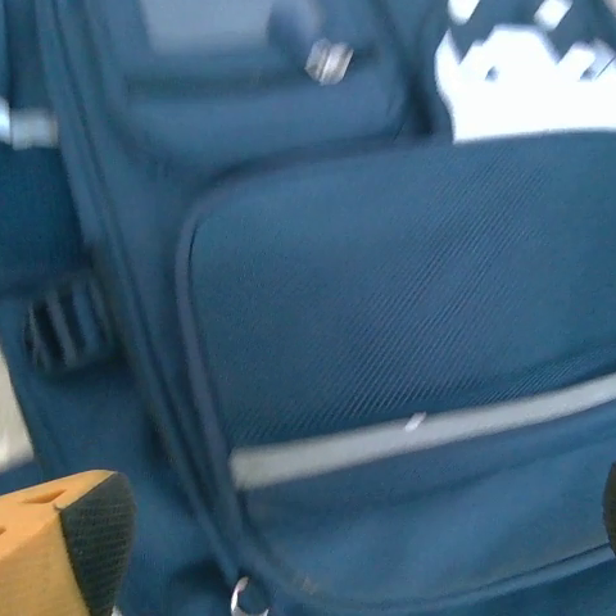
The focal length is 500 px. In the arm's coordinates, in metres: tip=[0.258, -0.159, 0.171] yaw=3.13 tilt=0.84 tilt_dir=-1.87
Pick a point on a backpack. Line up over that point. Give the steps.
Backpack: at (354, 275)
Where the gripper would land: (294, 485)
Gap right in the picture: about 0.017 m
Gap up in the picture: about 0.071 m
Picture right, in the arm's axes = (cos(yaw), sin(yaw)) = (cos(3.13), sin(3.13)) = (-1.000, 0.012)
Picture up, in the arm's axes = (-sin(yaw), cos(yaw)) = (-0.012, -1.000)
Move = gap right * picture right + gap up * picture up = 0.017 * (-1.000, 0.012) + 0.071 * (-0.012, -1.000) = (-0.018, -0.071) m
New position = tip + move = (0.258, -0.159) + (-0.018, -0.071) = (0.240, -0.230) m
Length of the move = sqrt((-0.018)^2 + (-0.071)^2) = 0.073 m
Lined up to begin with (within 0.02 m)? 0.073 >= 0.02, so no
